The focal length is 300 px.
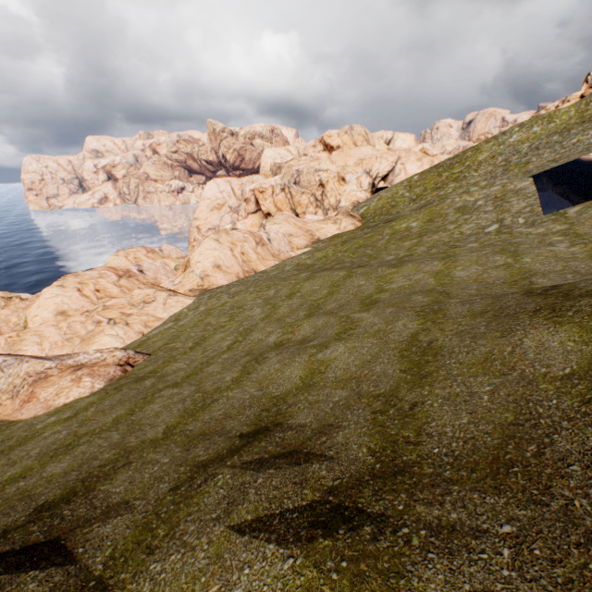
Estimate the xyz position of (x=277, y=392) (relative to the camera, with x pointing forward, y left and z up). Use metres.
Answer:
(9.19, 0.56, -3.00)

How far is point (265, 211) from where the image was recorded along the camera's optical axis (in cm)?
7450

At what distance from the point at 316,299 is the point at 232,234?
2283 centimetres

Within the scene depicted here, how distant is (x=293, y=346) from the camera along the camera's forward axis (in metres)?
12.5

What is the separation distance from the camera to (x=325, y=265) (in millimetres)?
28453

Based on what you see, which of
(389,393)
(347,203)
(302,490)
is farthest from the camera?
(347,203)

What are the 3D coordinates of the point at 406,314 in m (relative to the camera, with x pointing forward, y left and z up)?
(11.48, -4.29, -0.70)

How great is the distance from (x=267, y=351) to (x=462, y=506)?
10.1m

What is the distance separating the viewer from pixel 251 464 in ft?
17.7

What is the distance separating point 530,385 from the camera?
5.24 meters

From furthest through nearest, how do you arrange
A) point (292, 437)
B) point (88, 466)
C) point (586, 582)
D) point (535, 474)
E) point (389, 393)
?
point (88, 466), point (389, 393), point (292, 437), point (535, 474), point (586, 582)

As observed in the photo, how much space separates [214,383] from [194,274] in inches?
904

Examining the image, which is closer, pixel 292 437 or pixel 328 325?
pixel 292 437

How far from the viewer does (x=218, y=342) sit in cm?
1659

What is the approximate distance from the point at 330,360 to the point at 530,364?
5.53 metres

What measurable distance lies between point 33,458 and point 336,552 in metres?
10.6

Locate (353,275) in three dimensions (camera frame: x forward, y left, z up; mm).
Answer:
(20219, -3949, 1422)

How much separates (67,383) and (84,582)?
1362cm

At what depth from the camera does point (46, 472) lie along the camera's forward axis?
7.98 meters

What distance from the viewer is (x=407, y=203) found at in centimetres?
5488

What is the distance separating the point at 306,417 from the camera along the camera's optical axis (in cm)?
724

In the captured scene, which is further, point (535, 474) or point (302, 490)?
point (302, 490)
